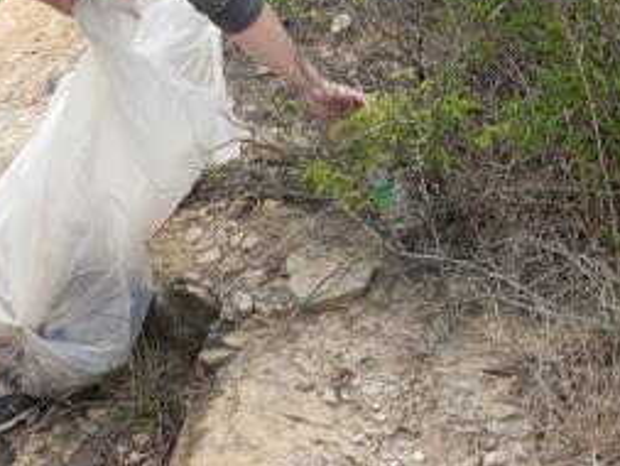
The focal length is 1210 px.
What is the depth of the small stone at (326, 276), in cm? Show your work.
Endpoints: (285, 267), (378, 267)
True span ≈ 20.6 cm
Span in the image = 378 − 285 = 93 px
Distance from the camera = focal length × true span ÷ span in the image = 1210 × 20.6 ÷ 93 = 268.0 cm
